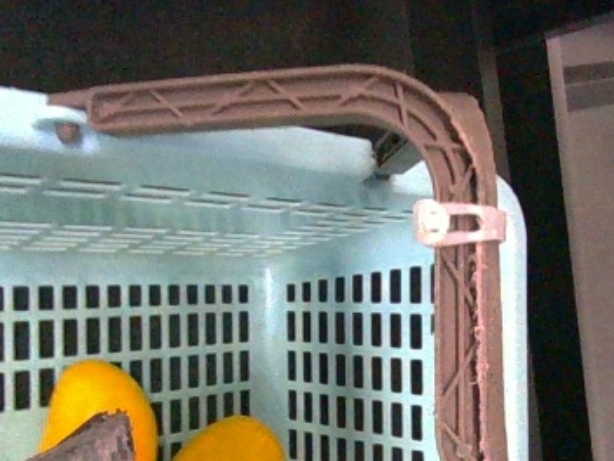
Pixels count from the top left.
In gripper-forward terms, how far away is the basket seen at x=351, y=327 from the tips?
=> ~29.2 cm.
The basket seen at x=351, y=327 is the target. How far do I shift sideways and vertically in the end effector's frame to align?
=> 0.1 cm left, then 17.8 cm down.
